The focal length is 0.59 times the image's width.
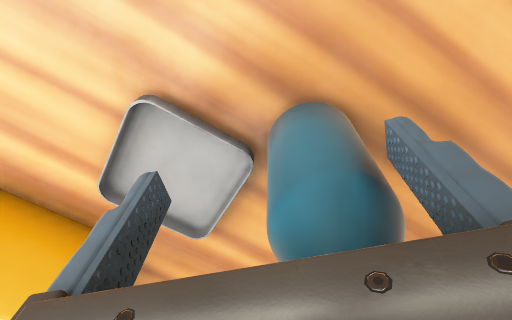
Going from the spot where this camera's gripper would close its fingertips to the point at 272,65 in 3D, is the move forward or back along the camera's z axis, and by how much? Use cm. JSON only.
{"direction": "forward", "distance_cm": 6.1}

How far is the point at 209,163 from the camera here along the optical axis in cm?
25.1

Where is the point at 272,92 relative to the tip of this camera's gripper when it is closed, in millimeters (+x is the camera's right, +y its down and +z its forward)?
(5, -51, 70)

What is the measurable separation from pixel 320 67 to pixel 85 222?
250 mm

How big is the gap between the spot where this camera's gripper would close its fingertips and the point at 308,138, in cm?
3.1

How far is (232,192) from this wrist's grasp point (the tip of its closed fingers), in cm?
10.9

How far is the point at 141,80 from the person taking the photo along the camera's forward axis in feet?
0.73

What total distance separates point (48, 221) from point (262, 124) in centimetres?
20.5

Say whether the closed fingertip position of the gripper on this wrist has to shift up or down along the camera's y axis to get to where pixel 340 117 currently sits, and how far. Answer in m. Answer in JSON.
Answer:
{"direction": "up", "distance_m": 0.030}

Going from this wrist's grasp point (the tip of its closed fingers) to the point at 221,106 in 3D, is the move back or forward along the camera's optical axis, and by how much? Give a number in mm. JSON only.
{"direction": "forward", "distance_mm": 77}

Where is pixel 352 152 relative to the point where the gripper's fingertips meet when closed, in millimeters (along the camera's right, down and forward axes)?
(42, -6, 1)

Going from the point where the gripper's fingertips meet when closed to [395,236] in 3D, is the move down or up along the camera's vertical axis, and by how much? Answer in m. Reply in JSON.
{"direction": "down", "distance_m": 0.029}

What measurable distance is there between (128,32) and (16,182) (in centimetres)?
17.4

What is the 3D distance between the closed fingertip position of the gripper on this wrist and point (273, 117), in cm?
8.7

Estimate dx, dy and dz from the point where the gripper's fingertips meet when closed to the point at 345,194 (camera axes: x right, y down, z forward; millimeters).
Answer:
(30, 12, -26)

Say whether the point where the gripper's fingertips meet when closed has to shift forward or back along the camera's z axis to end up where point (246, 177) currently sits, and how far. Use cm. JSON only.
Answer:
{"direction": "forward", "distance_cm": 8.5}

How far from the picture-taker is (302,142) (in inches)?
6.63

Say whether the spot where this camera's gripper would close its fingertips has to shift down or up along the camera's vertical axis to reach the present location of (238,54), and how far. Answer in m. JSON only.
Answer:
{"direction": "up", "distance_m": 0.074}

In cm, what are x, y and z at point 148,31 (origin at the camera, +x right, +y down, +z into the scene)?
(-7.2, -8.6, 20.6)

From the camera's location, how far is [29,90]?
22.9 centimetres
